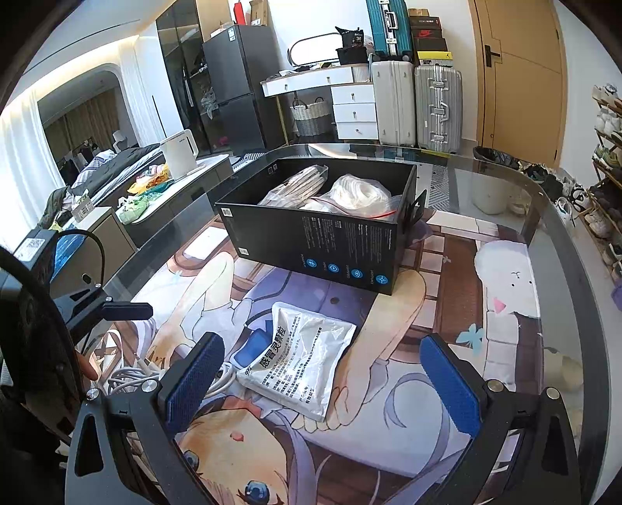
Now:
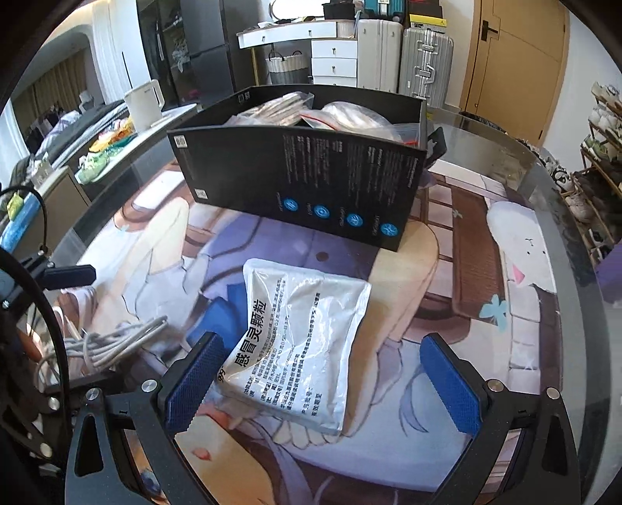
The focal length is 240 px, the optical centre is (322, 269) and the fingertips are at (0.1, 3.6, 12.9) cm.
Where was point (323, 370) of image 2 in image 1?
[317, 374]
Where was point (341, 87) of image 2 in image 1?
[352, 153]
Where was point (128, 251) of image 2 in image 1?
[183, 292]
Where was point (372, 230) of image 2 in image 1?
[370, 280]
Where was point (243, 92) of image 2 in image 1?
[271, 164]
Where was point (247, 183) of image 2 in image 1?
[278, 247]
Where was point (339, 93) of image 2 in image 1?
[347, 165]
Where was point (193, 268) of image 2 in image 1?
[239, 308]
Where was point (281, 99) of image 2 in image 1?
[302, 174]
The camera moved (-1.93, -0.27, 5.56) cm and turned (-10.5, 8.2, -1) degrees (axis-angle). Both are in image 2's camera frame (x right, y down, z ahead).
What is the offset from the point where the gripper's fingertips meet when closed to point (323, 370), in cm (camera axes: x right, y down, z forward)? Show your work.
In image 1: (317, 374)
Lens distortion: too large to triangulate
Depth ≈ 10.6 cm
Right of the camera ≈ 0.0 cm
Down from the camera ≈ 4.8 cm
From the fingertips = (right, down, depth) - fingertips = (0.0, 4.8, 10.6) - (0.1, 3.6, 12.9) = (-0.1, 1.2, -2.3) cm
Between the fingers? maybe
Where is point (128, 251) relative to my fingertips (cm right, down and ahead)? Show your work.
In image 1: (183, 292)
Lens distortion: too large to triangulate
Depth ≈ 16.0 cm
Right of the camera ≈ -17.3 cm
Down from the camera ≈ -1.6 cm
From the fingertips = (right, down, depth) - fingertips = (-17.3, -1.6, 16.0) - (0.1, 3.6, 12.9) = (-17.4, -5.2, 3.1) cm
Between the fingers? no
